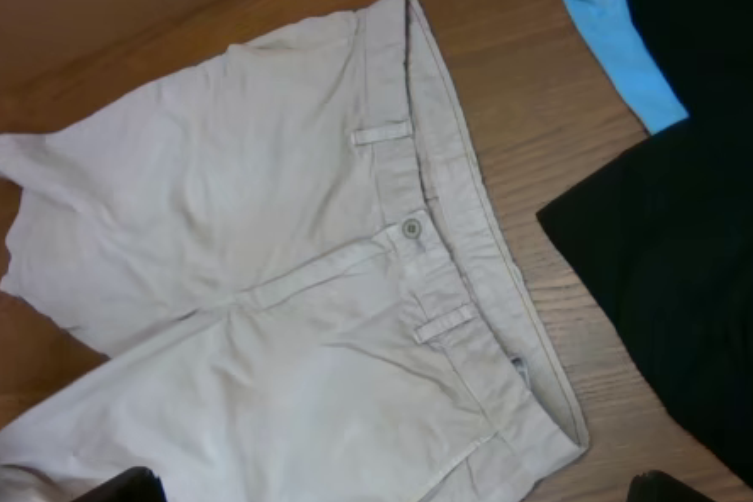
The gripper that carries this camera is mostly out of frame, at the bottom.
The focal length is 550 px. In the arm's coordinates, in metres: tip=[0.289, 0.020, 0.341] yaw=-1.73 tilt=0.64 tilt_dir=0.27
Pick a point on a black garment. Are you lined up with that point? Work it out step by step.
Black garment: pixel (747, 239)
Spot straight below the gripper: (526, 406)
Offset right in the picture: about 0.152 m
Offset up in the picture: about 0.117 m
Picture right, in the arm's axes = (cos(yaw), sin(yaw)) = (cos(-1.73), sin(-1.73)) = (-0.159, -0.987)
Picture up, in the arm's axes = (-sin(yaw), cos(yaw)) = (0.987, -0.159)
Move = offset right * picture right + offset up * picture up = 0.152 * (-0.159, -0.987) + 0.117 * (0.987, -0.159) = (0.091, -0.169) m
Target = tip + move = (0.289, 0.020) + (0.091, -0.169) = (0.380, -0.149) m
Length of the move = sqrt(0.091^2 + (-0.169)^2) = 0.192 m
Lined up (within 0.02 m)? 0.192 >= 0.02, so no
